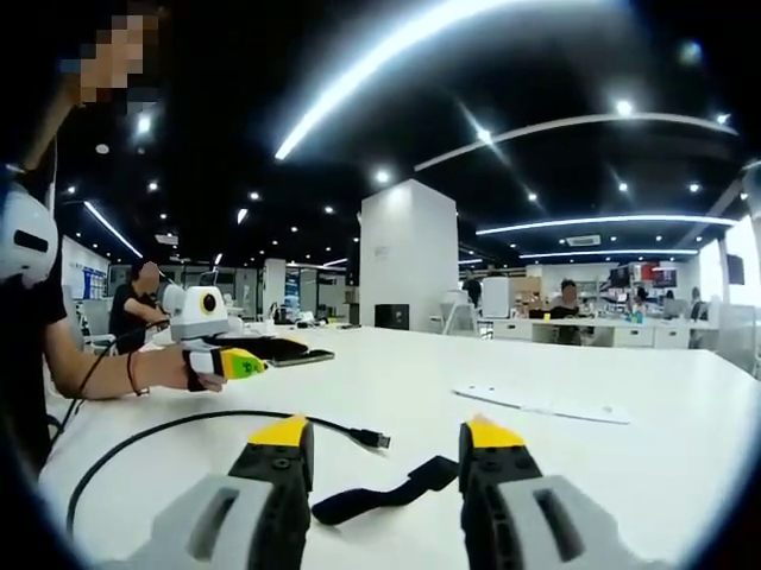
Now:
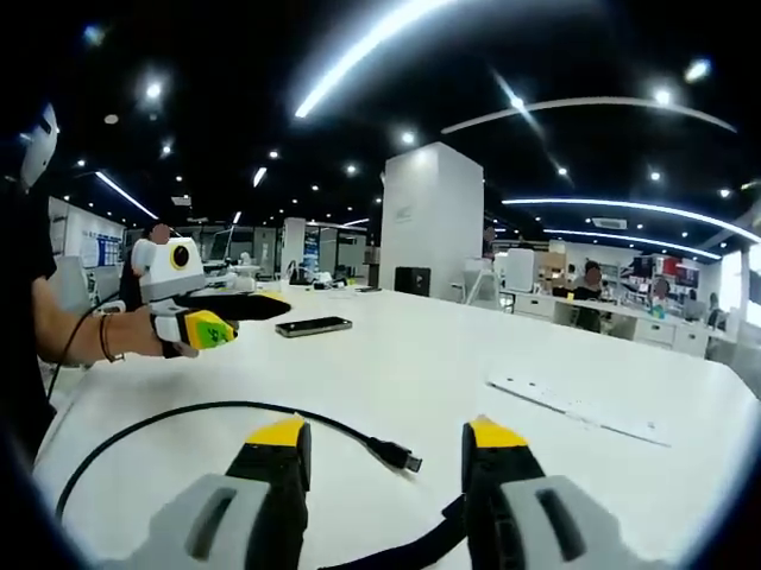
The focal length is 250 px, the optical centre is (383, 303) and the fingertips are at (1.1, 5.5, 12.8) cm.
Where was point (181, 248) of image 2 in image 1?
[209, 296]
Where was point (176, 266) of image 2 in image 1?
[205, 311]
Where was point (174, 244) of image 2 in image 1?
[202, 291]
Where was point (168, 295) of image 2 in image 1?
[198, 335]
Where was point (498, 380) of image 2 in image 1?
[462, 388]
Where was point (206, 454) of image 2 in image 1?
[208, 455]
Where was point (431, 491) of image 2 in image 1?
[400, 462]
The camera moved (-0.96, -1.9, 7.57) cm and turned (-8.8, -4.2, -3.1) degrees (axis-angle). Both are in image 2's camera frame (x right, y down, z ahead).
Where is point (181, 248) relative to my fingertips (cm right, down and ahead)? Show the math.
Same point in image 1: (209, 296)
Lens distortion: too large to triangulate
Depth by eye: about 20.1 cm
Right of the camera: about -21.9 cm
Down from the camera: about -5.9 cm
Offset = (right, down, depth) - fingertips = (-21.9, -5.9, 20.1) - (1.1, 5.5, 12.8) = (-23.0, -11.4, 7.3) cm
Would the fingertips close on that exact spot? no
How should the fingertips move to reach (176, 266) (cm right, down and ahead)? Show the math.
Same point in image 1: (205, 311)
Lens distortion: too large to triangulate
Depth by eye: about 19.8 cm
Right of the camera: about -22.2 cm
Down from the camera: about -4.0 cm
Offset = (right, down, depth) - fingertips = (-22.2, -4.0, 19.8) - (1.1, 5.5, 12.8) = (-23.3, -9.5, 7.0) cm
Would the fingertips close on that exact spot? no
